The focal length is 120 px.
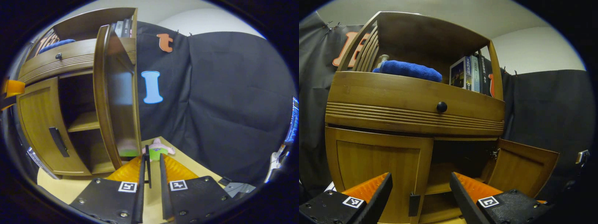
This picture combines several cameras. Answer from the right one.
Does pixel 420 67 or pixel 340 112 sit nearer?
pixel 340 112

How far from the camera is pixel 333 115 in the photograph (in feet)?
0.52

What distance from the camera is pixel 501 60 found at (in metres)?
1.29

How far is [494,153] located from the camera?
380 millimetres

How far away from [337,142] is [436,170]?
437 mm

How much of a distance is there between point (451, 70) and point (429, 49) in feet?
0.66

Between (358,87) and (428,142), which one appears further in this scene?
(428,142)

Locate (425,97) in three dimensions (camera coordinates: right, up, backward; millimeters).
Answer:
(-52, 38, -261)

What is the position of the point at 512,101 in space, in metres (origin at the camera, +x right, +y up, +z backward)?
(0.571, 0.113, -0.923)

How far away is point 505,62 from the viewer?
123.2cm

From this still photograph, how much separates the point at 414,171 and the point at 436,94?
22.7cm

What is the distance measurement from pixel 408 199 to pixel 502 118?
1.400 ft

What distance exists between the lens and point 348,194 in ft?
0.16

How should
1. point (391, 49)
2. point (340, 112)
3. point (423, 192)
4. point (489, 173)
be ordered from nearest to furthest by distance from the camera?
1. point (340, 112)
2. point (423, 192)
3. point (489, 173)
4. point (391, 49)

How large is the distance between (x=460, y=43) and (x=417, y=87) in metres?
0.49

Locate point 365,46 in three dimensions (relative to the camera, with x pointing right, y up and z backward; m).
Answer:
(-0.310, 0.320, -0.316)

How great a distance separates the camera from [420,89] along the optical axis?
0.846 ft

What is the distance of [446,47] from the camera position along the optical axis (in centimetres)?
58.1

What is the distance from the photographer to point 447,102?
28.7 centimetres

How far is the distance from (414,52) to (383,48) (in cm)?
19.7

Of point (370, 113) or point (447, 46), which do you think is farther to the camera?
point (447, 46)

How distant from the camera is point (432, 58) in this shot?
0.68m

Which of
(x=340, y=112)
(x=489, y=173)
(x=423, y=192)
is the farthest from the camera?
(x=489, y=173)
